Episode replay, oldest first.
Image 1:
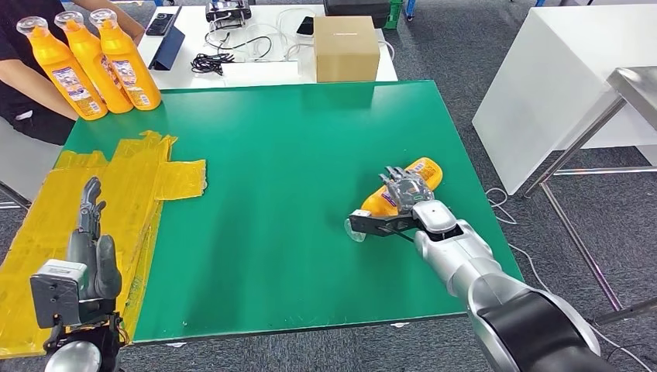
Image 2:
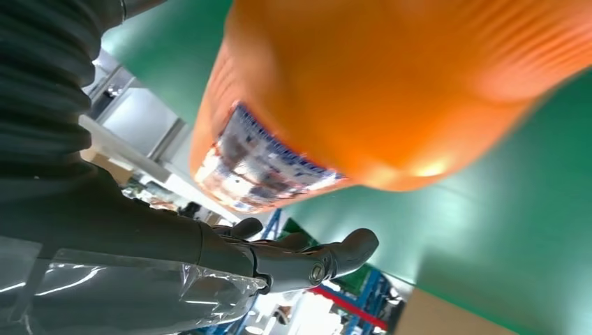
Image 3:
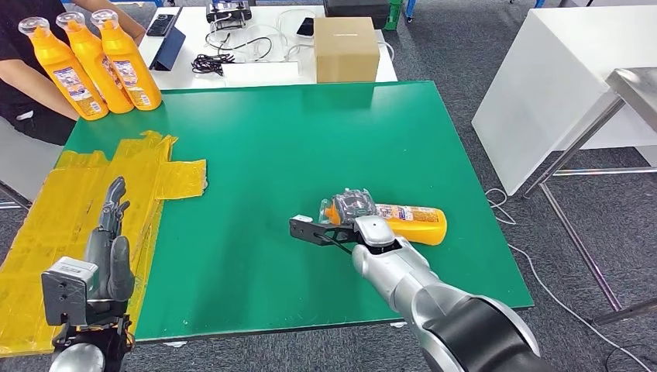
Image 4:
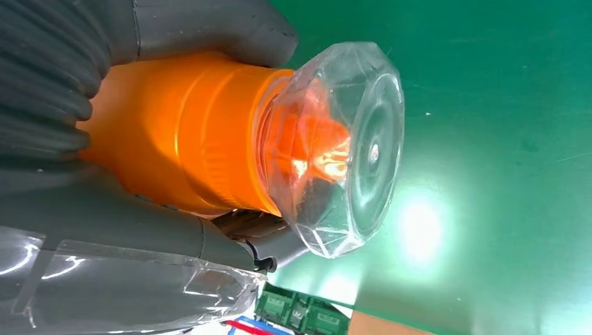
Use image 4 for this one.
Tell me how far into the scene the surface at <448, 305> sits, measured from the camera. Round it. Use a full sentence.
Along the camera's viewing axis, the surface at <448, 305> is 44 centimeters out.

